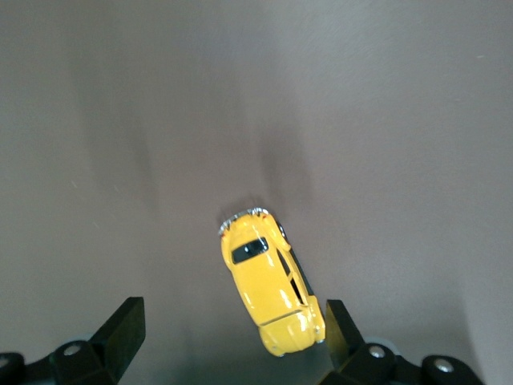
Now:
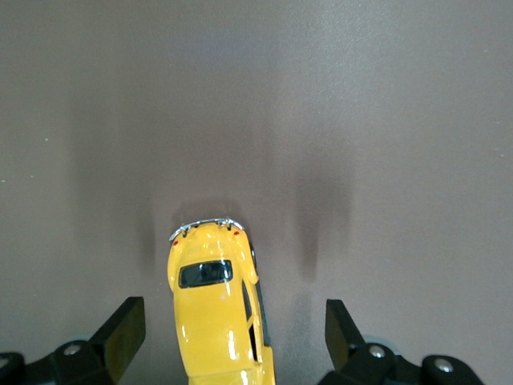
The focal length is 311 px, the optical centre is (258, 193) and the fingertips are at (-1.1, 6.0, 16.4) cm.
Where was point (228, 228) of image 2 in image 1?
[258, 215]
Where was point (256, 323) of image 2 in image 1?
[296, 278]
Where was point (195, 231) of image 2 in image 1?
[235, 224]
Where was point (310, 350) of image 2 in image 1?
[346, 293]
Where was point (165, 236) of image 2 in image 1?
[213, 232]
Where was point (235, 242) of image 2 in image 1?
[265, 224]
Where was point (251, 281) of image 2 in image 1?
[284, 249]
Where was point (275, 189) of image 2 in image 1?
[285, 177]
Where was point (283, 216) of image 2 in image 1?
[297, 196]
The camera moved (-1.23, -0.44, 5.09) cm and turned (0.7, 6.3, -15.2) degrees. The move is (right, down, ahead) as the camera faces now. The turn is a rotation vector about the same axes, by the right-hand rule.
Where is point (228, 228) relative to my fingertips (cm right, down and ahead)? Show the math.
In image 1: (258, 215)
Lens distortion: small, but the shift is too small to rely on once the turn is undone
Depth ~ 16.1 cm
Right of the camera = (x - centre x) * depth / focal length = (228 - 258) * 16.1 / 311 = -1.6 cm
Down from the camera = (y - centre y) * depth / focal length = (228 - 193) * 16.1 / 311 = 1.8 cm
Offset = (right, down, depth) - fingertips = (-1.6, 1.8, 16.1) - (-1.1, 6.0, 16.4) = (-0.5, -4.2, -0.3) cm
Would closing now pinch that exact spot? no
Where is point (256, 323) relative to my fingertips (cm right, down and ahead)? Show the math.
In image 1: (296, 278)
Lens distortion: small
With the camera's turn undone = (296, 278) rotated by (-0.7, -6.3, 15.2) degrees = (238, 284)
Disparity in y = 284 - 323 = -39 px
Pixels from centre = 284 - 193 = 91 px
Depth = (focal length * move down - pixels from centre * move ahead) / disparity = (311 * (-0.44) - 91 * 5.09) / (-39) = (-136.84 - 463.19) / (-39) = -600.03 / (-39) = 15.4 cm
Right of the camera = (x - centre x) * depth / focal length = (256 - 258) * 15.4 / 311 = -0.1 cm
Down from the camera = (y - centre y) * depth / focal length = (323 - 193) * 15.4 / 311 = 6.4 cm
Offset = (right, down, depth) - fingertips = (-0.1, 6.4, 15.4) - (-1.1, 6.0, 16.4) = (1.0, 0.4, -1.0) cm
Would closing now pinch that exact spot? yes
